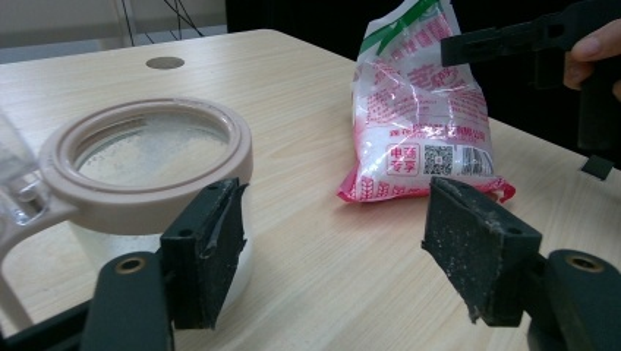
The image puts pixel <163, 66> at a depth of 42.2 cm.
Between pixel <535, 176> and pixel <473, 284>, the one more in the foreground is pixel <473, 284>.
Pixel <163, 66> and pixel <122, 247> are 37.2 cm apart.
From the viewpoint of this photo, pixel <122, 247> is 11.7 cm away.
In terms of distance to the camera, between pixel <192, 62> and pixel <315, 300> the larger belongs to pixel <192, 62>.
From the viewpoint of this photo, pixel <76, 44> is 138.2 cm away.
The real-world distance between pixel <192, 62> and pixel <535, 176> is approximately 43.9 cm.
